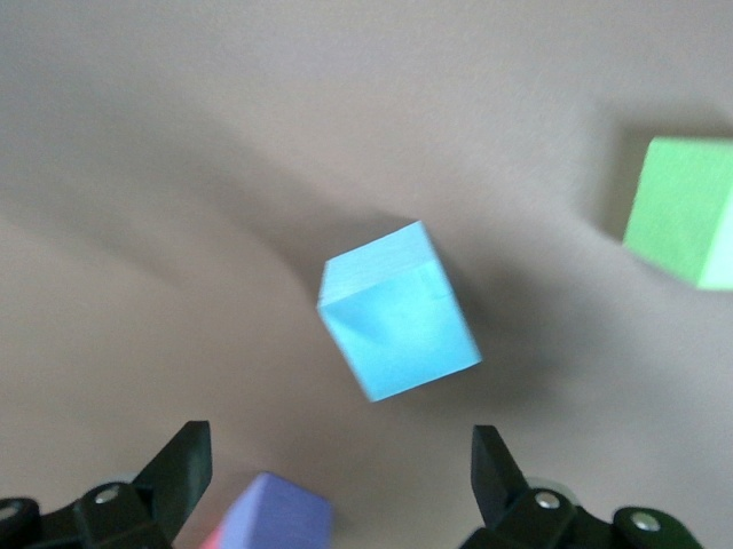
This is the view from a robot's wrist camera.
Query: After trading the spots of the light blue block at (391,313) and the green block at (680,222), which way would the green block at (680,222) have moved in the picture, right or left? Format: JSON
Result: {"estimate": "left"}
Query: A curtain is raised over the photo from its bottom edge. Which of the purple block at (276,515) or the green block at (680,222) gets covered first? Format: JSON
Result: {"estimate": "the purple block"}
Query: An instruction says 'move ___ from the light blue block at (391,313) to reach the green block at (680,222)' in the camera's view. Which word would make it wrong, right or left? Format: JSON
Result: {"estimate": "left"}
